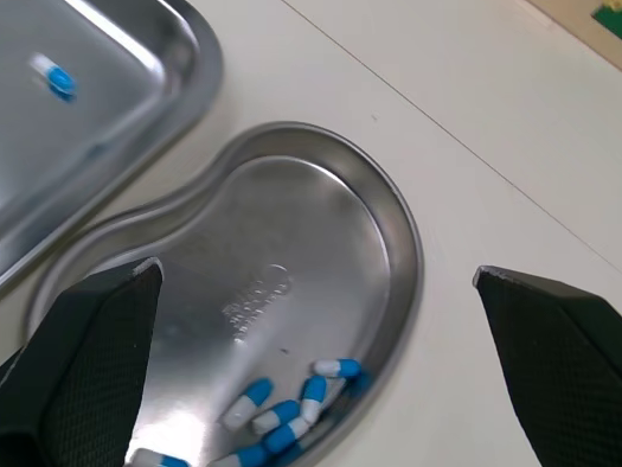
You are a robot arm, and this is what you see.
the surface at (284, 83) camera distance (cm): 25.9
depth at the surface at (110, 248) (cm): 16.6
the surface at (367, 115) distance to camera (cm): 27.7
